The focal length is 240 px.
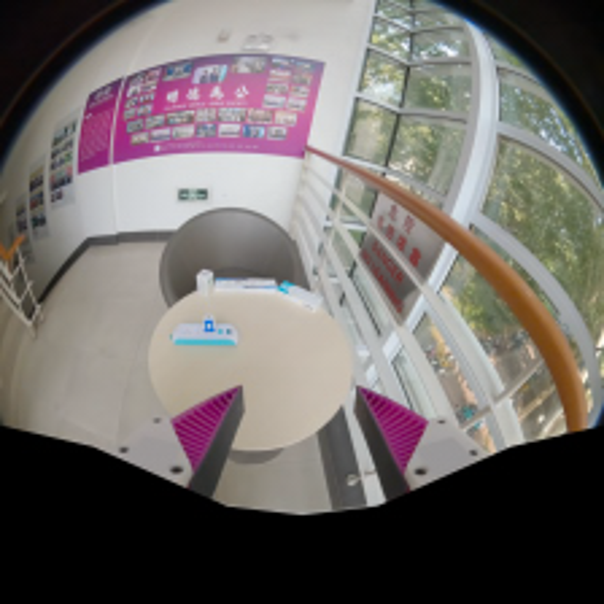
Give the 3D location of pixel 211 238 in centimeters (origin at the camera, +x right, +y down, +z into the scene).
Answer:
(-53.5, -36.9, 129.0)

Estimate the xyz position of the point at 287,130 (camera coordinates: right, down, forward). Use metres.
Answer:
(-0.150, -1.681, 1.878)

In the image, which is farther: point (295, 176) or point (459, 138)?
point (295, 176)

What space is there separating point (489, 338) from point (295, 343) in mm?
1318

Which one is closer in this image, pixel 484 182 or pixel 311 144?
pixel 484 182

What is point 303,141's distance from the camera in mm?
1982

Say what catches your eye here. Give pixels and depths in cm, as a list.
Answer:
- wooden handrail (492,265): 32.3 cm
- round pale table (270,378): 58.3 cm

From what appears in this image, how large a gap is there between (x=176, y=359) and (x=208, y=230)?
94.0 cm

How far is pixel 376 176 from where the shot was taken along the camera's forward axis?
787 millimetres

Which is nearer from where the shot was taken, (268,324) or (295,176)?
(268,324)

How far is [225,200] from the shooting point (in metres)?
2.286

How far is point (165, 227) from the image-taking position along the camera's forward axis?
2.320 m

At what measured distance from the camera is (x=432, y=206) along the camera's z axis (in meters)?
0.529

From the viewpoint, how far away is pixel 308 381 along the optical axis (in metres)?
0.596

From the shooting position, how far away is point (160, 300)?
5.598 feet

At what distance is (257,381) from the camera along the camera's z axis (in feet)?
1.864

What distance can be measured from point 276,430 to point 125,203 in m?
2.892

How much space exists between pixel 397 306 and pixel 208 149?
89.88 inches
